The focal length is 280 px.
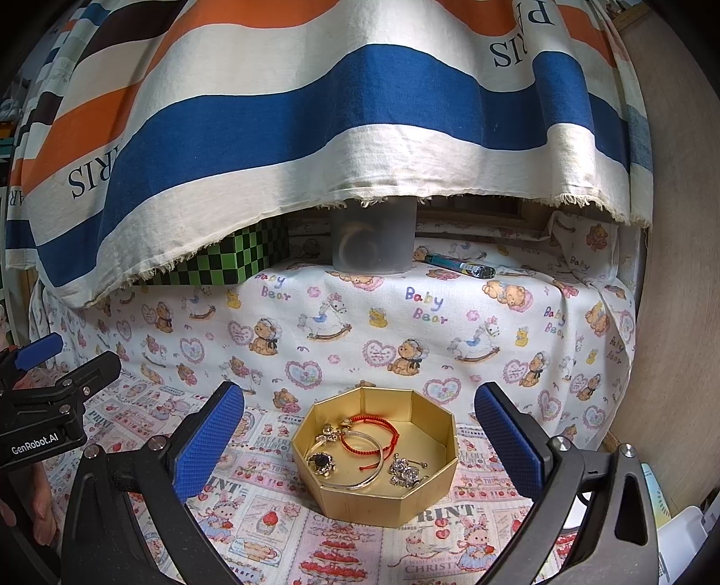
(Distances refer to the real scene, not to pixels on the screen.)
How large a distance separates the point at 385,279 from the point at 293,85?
0.187m

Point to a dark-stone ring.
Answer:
(321, 461)

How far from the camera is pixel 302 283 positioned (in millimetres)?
229

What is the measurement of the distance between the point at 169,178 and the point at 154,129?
44mm

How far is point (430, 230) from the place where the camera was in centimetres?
31.9

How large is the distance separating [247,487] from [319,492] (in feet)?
0.241

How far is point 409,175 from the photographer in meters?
0.157

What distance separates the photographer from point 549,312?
0.212 metres

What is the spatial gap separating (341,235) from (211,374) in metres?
0.208

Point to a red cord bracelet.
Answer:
(376, 434)

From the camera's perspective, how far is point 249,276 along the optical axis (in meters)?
0.233

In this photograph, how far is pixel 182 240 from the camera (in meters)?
0.155

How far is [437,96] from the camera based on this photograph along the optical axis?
14.9 centimetres

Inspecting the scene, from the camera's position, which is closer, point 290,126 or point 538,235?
point 290,126

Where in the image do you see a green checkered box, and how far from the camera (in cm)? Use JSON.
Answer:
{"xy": [234, 261], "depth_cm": 20.6}

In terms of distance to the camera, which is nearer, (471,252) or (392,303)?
(392,303)

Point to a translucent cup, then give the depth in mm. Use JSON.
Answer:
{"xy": [372, 243], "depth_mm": 233}

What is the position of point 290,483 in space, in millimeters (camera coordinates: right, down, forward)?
(-55, 142, 179)

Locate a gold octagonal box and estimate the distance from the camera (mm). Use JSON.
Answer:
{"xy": [432, 491], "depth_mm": 149}

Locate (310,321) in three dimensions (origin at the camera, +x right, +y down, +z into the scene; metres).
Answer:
(-0.044, 0.016, 0.239)

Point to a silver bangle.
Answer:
[369,473]

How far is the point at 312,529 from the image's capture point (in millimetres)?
139

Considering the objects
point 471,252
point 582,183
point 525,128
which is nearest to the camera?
point 582,183
